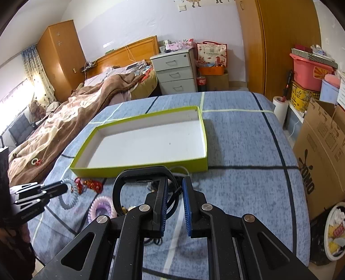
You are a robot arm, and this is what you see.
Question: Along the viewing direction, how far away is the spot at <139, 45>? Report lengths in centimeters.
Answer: Estimated at 146.5 centimeters.

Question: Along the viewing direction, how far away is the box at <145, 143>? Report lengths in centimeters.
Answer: Estimated at 27.9 centimeters.

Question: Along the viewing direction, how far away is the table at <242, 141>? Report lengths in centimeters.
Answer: Estimated at 22.3 centimeters.

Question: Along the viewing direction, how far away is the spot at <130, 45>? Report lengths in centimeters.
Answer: Estimated at 149.2 centimeters.

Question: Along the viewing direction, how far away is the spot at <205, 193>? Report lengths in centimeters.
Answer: Estimated at 17.3 centimeters.

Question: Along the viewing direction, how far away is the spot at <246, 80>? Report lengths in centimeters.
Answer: Estimated at 147.4 centimeters.

